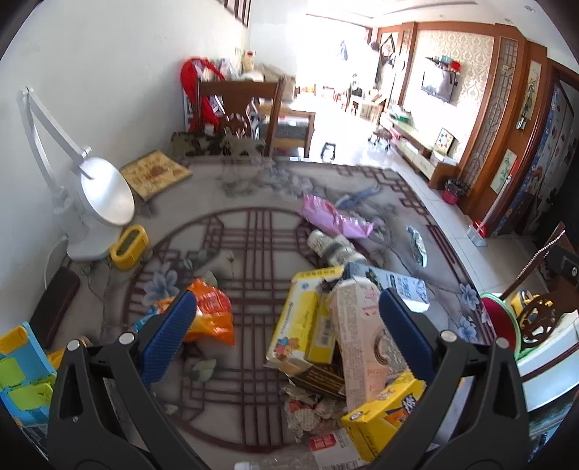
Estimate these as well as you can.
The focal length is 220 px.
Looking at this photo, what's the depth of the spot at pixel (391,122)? 3.077 metres
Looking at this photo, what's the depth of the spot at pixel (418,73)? 2.564 metres
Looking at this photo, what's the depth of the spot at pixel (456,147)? 2.100 metres
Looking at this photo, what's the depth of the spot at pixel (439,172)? 2.154 metres
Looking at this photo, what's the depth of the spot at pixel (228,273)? 0.336 metres
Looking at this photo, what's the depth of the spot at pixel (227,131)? 0.938 metres
